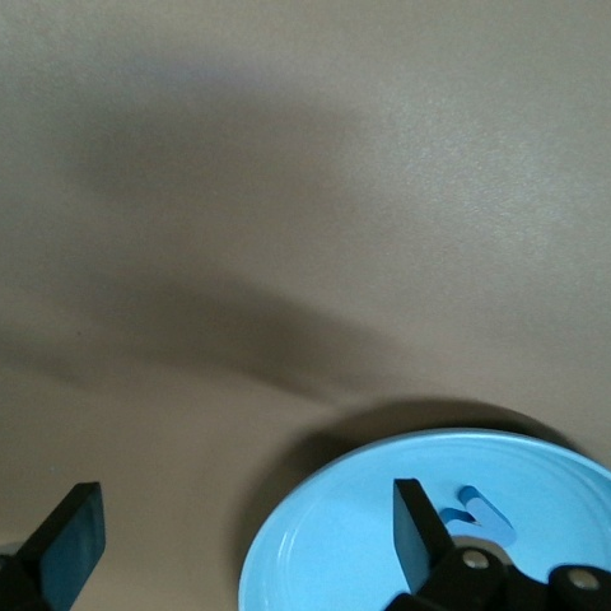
Q: How far are the pincers' tips from the blue plate at (381, 547) (millimeters)?
A: The gap from the gripper tips to the blue plate at (381, 547) is around 111 millimeters.
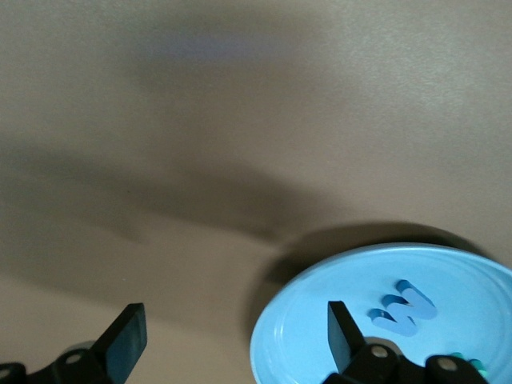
Q: How far are the pincers' tips from the blue plate at (320, 320) (millimeters)?
A: The gap from the gripper tips to the blue plate at (320, 320) is around 90 millimeters.
